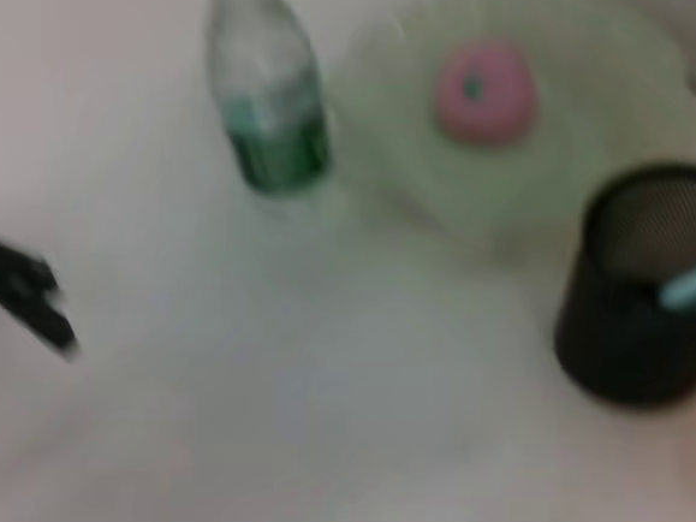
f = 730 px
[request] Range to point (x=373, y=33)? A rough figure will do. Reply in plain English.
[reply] The depth at point (x=373, y=33) is 0.49 meters.
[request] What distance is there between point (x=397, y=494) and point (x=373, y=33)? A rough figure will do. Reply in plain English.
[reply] The distance from point (x=397, y=494) to point (x=373, y=33) is 0.30 meters.
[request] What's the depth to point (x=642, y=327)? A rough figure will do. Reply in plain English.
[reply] The camera is separated from point (x=642, y=327) by 0.31 meters.
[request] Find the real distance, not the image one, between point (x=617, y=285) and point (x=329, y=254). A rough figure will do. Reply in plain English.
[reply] The 3D distance between point (x=617, y=285) and point (x=329, y=254) comes to 0.19 meters.
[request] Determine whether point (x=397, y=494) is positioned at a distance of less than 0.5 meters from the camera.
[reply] yes
